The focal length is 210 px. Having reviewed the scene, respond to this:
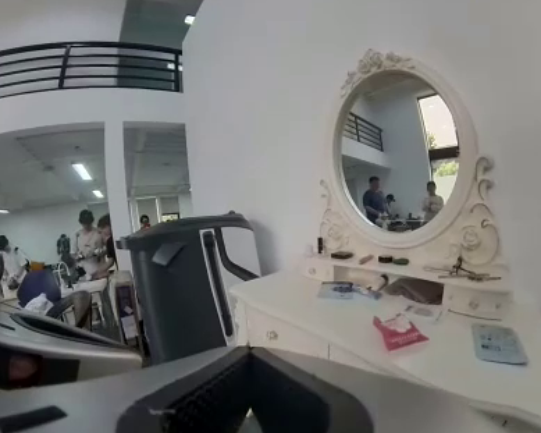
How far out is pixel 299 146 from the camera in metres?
1.003

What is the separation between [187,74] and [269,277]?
261.0 cm

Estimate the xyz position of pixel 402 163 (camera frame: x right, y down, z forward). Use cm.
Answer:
(44.8, -18.8, 66.6)

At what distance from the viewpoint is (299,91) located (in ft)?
3.171

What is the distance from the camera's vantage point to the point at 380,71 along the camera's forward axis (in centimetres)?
64.6

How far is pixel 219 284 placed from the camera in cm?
94.6

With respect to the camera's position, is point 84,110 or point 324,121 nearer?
point 324,121

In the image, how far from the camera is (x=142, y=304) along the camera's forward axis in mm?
806

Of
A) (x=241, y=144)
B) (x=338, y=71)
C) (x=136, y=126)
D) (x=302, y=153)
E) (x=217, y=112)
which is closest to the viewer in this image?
(x=338, y=71)

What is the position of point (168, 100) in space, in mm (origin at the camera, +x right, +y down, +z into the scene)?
(-1197, -1448, 2288)

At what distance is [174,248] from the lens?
2.704 feet

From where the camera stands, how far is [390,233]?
0.692m

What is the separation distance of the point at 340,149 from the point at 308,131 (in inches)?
7.51

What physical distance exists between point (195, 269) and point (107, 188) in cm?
184.6

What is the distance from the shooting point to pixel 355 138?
79.7cm

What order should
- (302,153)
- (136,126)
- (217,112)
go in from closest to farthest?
(302,153) → (217,112) → (136,126)

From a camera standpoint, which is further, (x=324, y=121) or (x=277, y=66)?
(x=277, y=66)

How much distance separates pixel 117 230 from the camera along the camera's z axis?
77.30 inches

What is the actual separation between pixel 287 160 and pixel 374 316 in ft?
2.755

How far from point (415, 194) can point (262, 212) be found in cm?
82.9

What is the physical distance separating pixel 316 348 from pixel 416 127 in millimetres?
743

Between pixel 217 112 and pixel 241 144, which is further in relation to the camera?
pixel 217 112

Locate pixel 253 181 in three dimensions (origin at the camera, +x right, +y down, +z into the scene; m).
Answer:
(-0.102, -0.220, 1.320)
